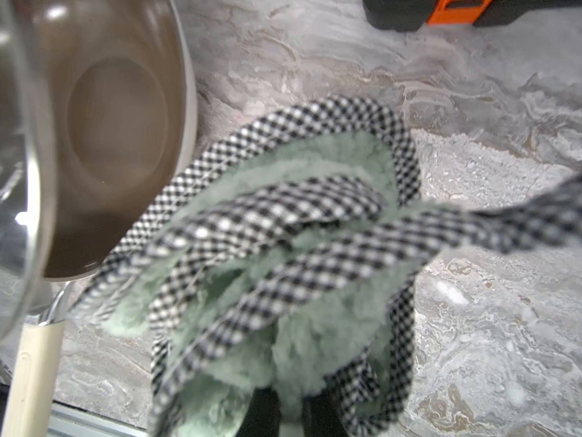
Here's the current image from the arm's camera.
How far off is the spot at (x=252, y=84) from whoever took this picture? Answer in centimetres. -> 26
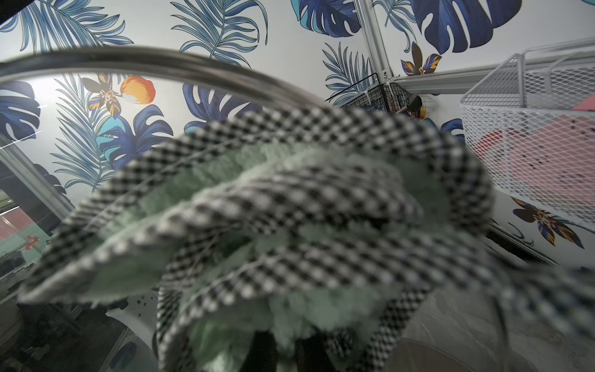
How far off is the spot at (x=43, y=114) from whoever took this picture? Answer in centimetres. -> 58
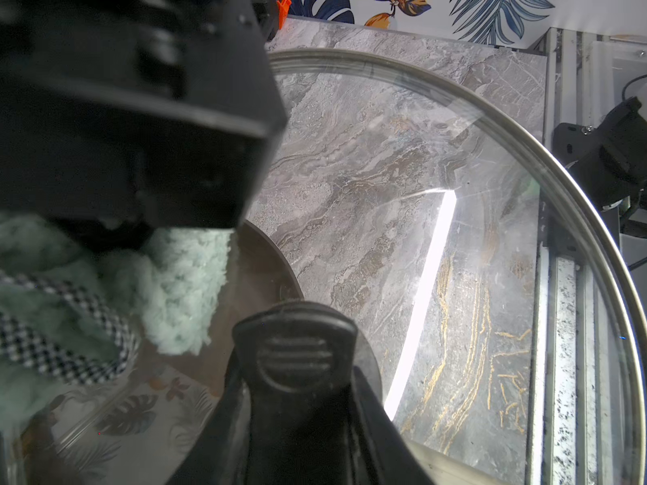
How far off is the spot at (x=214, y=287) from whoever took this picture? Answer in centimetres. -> 10
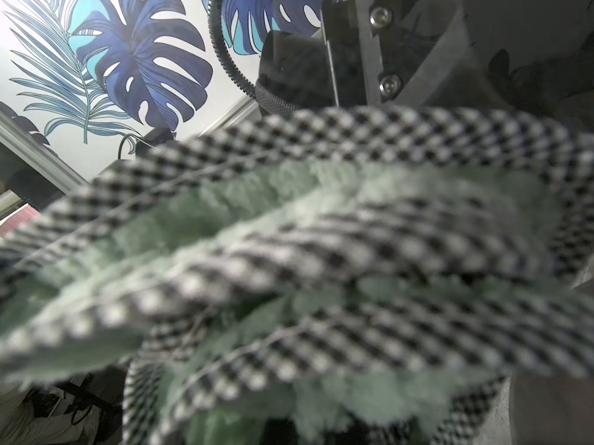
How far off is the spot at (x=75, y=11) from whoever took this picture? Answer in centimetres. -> 52
